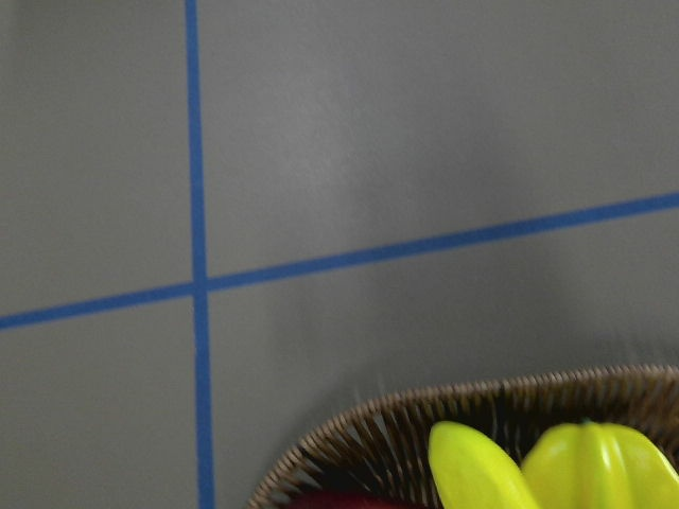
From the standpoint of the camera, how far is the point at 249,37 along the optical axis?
1.264 feet

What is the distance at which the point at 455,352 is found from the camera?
0.958 ft

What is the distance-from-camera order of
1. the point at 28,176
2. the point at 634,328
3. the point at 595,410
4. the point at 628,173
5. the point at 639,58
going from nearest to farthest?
the point at 595,410, the point at 634,328, the point at 628,173, the point at 639,58, the point at 28,176

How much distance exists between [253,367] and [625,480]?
0.204m

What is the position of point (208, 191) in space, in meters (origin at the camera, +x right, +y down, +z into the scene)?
(-0.094, -0.044, 0.349)

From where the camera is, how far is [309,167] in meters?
0.344

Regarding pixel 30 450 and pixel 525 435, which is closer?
pixel 525 435

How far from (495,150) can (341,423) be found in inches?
8.01

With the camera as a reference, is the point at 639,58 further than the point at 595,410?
Yes

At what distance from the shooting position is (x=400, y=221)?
12.69 inches

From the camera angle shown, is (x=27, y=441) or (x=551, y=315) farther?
(x=27, y=441)

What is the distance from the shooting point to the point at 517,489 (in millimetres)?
205

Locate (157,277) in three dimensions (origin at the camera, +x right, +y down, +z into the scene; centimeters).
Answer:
(-12.5, 1.7, 33.5)

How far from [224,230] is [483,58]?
0.220 metres

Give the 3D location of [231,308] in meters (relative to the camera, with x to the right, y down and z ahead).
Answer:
(-0.071, 0.036, 0.321)

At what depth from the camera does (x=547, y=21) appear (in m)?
0.351

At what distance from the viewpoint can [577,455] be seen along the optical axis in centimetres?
21.7

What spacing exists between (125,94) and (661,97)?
0.387 m

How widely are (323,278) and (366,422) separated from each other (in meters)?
0.100

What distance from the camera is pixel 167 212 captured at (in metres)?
0.349

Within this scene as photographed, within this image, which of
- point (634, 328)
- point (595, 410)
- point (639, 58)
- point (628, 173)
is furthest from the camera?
point (639, 58)

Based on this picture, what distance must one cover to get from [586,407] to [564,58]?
23.6cm

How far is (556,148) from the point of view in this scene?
321mm
